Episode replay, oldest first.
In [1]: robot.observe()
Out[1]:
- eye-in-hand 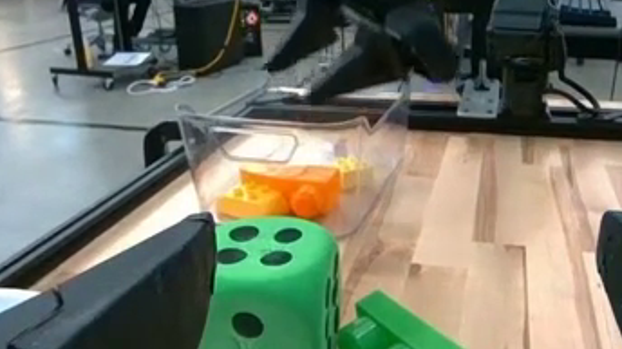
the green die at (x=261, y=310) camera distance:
31 centimeters
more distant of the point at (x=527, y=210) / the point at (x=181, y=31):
the point at (x=181, y=31)
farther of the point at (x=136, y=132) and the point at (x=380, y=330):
the point at (x=136, y=132)
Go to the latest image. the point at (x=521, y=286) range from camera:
42 centimeters
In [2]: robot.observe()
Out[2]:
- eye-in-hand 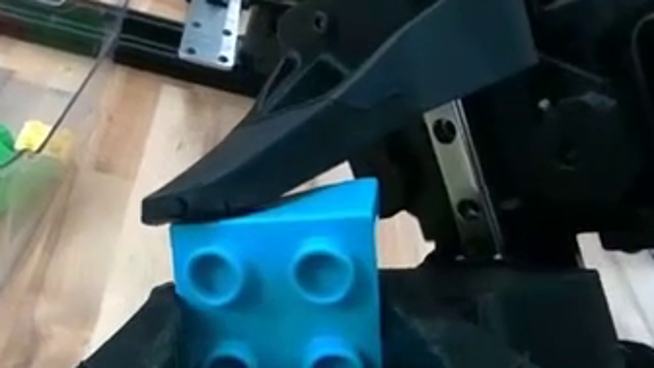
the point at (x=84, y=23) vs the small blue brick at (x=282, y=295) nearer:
the small blue brick at (x=282, y=295)
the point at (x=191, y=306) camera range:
9 centimeters
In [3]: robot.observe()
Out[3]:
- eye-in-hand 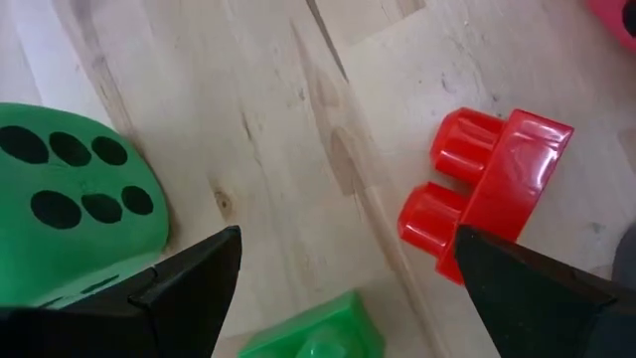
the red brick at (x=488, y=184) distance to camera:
11 centimeters
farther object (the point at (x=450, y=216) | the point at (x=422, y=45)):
the point at (x=422, y=45)
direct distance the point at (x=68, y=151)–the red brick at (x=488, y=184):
17 centimeters
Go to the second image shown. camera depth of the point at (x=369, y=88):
11 centimeters
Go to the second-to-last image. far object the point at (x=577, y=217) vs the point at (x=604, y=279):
the point at (x=604, y=279)
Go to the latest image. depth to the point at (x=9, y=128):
12 centimeters
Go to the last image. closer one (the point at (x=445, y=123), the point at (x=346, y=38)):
the point at (x=445, y=123)
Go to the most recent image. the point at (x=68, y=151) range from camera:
14 centimeters
